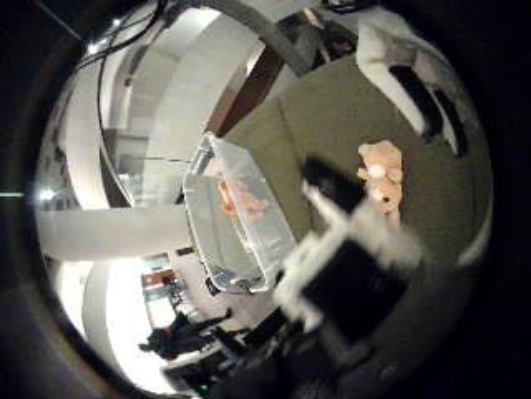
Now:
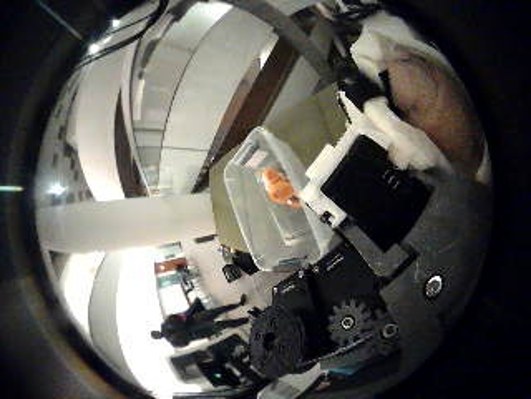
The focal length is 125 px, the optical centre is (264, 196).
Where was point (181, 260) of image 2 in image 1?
[169, 272]
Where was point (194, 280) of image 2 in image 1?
[182, 293]
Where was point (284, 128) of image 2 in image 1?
[246, 134]
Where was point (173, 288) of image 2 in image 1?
[161, 301]
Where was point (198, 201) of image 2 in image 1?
[175, 213]
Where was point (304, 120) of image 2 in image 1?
[265, 123]
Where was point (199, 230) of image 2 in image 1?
[177, 242]
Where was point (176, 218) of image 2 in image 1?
[153, 230]
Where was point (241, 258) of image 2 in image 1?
hidden
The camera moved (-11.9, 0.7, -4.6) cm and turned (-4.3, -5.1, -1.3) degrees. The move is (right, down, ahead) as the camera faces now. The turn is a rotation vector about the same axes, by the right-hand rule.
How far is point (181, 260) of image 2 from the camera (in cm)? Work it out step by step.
Same point in image 1: (169, 272)
Lens distortion: too large to triangulate
Estimated depth ≈ 548.1 cm
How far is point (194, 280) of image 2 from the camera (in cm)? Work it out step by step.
Same point in image 1: (182, 293)
Lens distortion: too large to triangulate
Estimated depth ≈ 452.2 cm
